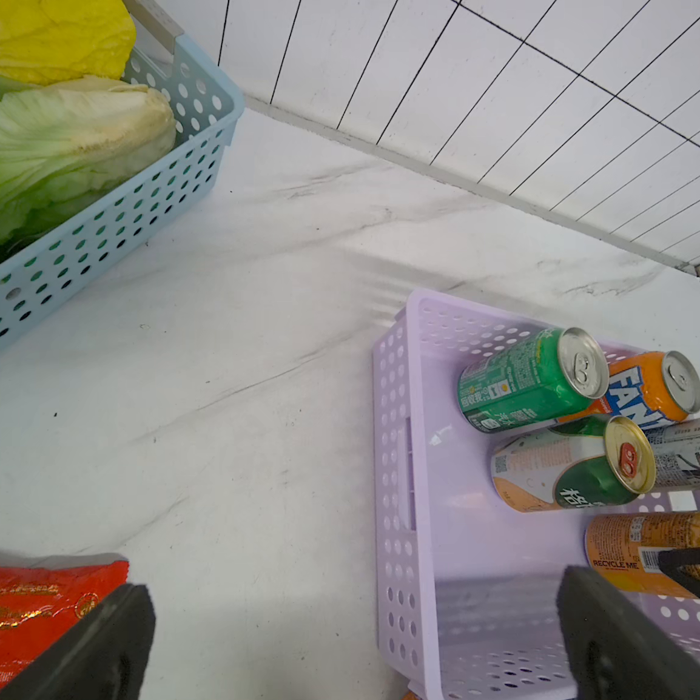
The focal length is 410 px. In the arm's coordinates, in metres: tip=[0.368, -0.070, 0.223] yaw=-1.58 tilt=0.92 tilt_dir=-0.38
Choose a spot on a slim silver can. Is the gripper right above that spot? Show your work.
Slim silver can: pixel (694, 457)
Where the gripper would land: (198, 555)
Offset right in the image ≈ 0.370 m
Offset up in the image ≈ 0.066 m
Image right, in the arm's axes = (cos(yaw), sin(yaw)) = (cos(-1.58), sin(-1.58)) = (-0.009, -1.000)
Image up, in the arm's axes = (-sin(yaw), cos(yaw)) = (1.000, -0.009)
Move = offset right × image right + offset up × image up = 0.370 × (-0.009, -1.000) + 0.066 × (1.000, -0.009) = (0.063, -0.371) m
Goal = tip + move = (0.368, -0.070) + (0.063, -0.371) = (0.431, -0.441) m
Distance to move = √(0.063² + (-0.371)²) = 0.376 m
Lined up (within 0.02 m)? 0.376 ≥ 0.02, so no
